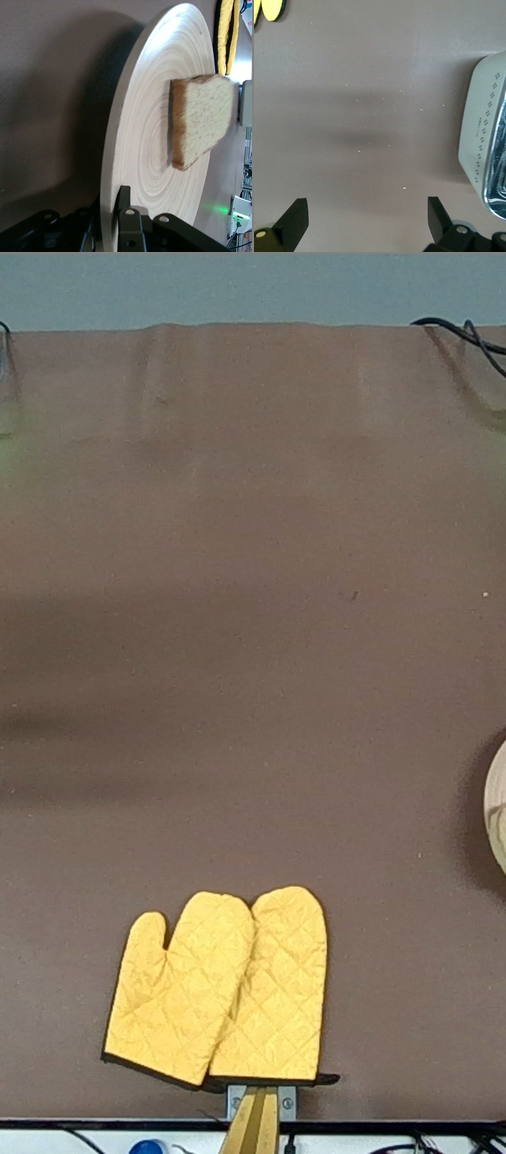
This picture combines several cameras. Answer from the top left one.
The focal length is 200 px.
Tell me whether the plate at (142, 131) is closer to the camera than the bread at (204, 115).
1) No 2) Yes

2

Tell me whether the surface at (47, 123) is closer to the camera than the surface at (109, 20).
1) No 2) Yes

2

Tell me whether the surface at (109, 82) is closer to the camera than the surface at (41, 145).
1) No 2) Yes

1

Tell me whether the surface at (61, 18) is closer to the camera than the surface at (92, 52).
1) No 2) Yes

2

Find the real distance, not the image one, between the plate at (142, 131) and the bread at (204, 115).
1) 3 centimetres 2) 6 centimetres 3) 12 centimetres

3

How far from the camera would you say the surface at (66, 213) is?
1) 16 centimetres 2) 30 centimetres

1

